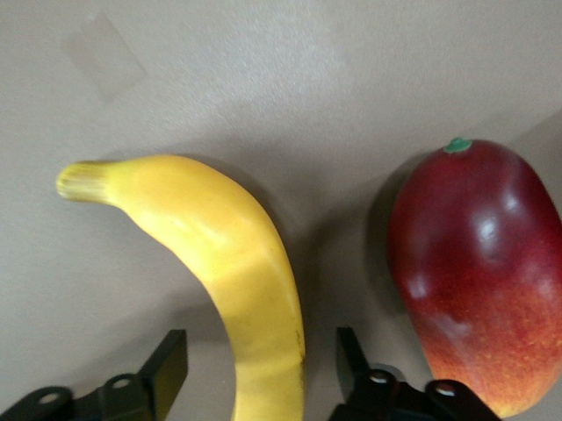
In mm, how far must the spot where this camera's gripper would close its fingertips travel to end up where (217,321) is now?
25

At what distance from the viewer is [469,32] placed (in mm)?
141

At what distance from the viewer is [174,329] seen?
6.03 inches

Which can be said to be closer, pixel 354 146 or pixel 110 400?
pixel 110 400

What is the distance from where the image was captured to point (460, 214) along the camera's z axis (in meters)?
0.112

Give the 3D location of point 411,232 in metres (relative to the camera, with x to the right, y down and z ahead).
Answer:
(0.046, 0.007, 0.123)

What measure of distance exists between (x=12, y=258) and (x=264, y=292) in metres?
0.122

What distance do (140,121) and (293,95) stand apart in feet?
0.218

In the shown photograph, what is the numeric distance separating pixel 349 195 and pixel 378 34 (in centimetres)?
6.9

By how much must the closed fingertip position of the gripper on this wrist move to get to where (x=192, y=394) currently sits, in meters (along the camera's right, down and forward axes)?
(-0.038, 0.033, 0.015)

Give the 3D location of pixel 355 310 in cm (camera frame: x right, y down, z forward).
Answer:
(3.6, 4.9, 17.1)

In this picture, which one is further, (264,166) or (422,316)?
(264,166)

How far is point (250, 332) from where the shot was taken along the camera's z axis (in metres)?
0.133

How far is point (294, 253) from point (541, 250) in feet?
0.313

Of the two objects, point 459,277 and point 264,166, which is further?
point 264,166

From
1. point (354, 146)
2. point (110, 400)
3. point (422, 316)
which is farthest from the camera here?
point (354, 146)

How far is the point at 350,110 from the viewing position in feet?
0.484

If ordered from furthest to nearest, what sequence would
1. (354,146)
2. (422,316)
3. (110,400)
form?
(354,146), (422,316), (110,400)

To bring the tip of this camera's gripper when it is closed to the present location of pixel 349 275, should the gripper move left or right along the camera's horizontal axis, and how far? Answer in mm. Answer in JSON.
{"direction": "right", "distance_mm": 42}

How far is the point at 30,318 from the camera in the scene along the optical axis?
0.541 ft

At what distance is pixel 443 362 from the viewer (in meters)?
0.135

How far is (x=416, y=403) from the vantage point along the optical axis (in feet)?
0.343

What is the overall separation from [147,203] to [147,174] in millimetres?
12

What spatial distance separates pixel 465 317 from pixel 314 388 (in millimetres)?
99

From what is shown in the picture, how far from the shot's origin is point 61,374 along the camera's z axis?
173mm

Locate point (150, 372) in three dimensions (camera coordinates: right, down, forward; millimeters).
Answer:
(-47, 56, 119)

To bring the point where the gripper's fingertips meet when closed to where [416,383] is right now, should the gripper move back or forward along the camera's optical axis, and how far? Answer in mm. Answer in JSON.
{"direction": "forward", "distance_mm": 19}
